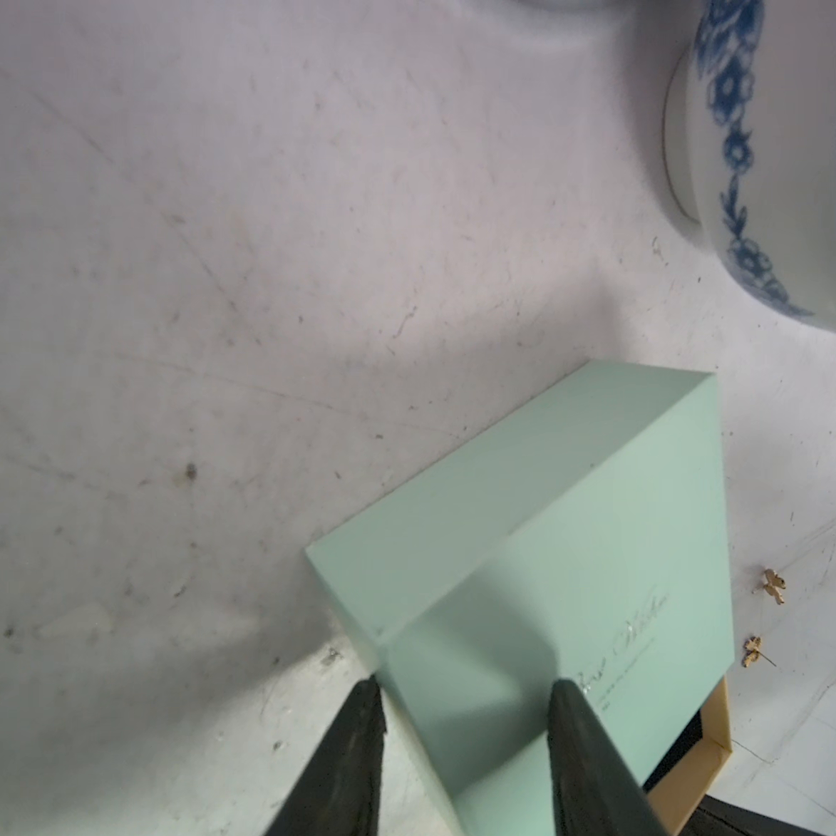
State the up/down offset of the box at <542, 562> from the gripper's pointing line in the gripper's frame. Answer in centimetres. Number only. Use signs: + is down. -2.8
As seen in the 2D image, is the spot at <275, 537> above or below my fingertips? above
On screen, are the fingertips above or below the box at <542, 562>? below
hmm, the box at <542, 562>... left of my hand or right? right
